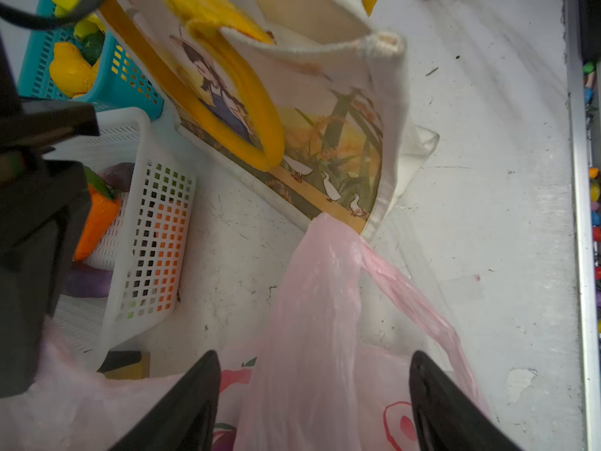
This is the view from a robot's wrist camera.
(1) How far away from the viewer does the spot at pixel (500, 108) sit (inches)? A rough figure will do. Return JSON.
Solution: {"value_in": 9}
(2) Distance of the spot at pixel (397, 161) from the lens (inches)? A rough figure will do. Return JSON.
Solution: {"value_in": 6}
(3) Which is closer: the spot at pixel (422, 241), the spot at pixel (376, 83)? Return JSON.
Solution: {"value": "spot at pixel (376, 83)"}
(4) is the spot at pixel (170, 394) more distant from the lens than the spot at pixel (223, 126)
Return JSON.
Solution: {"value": false}
(5) Tell me the distance from the viewpoint to the spot at pixel (496, 24). Measure in inches. A rough figure will do. Return JSON.
Solution: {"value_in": 9}
